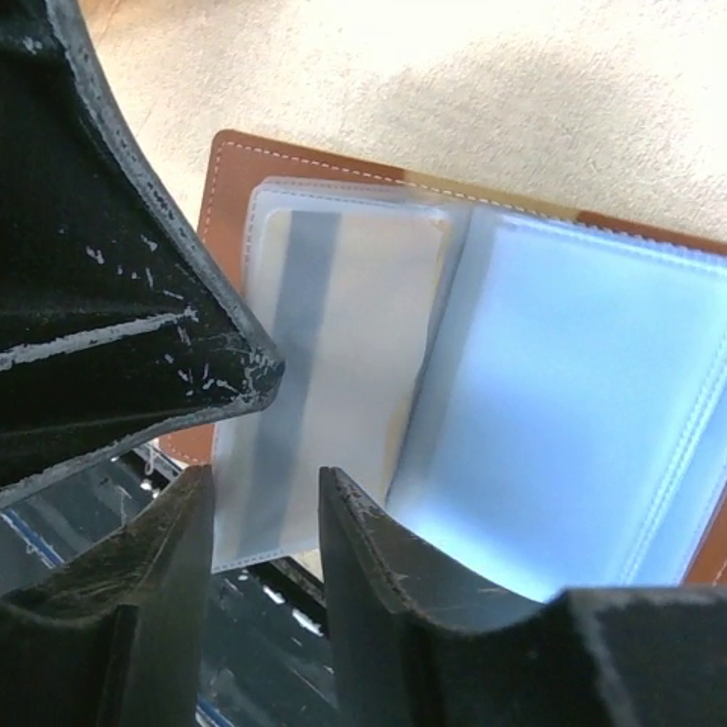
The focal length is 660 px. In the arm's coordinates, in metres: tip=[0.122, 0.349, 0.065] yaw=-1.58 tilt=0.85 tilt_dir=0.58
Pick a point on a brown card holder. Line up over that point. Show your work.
Brown card holder: pixel (247, 158)
Where the gripper would land: (273, 486)
Gap right in the picture ~ -0.038 m
Gap up in the picture ~ 0.083 m
Picture right, in the arm's axes = (cos(yaw), sin(yaw)) = (cos(-1.58), sin(-1.58)) = (-0.009, -1.000)
Picture up, in the arm's axes = (-sin(yaw), cos(yaw)) = (1.000, -0.009)
Move = gap right * picture right + gap up * picture up = -0.038 * (-0.009, -1.000) + 0.083 * (1.000, -0.009) = (0.083, 0.037) m
Target = tip + move = (0.122, 0.349) + (0.083, 0.037) = (0.205, 0.386) m
Distance to move = sqrt(0.083**2 + 0.037**2) = 0.091 m
Lined up to begin with (within 0.02 m)? 0.091 >= 0.02, so no
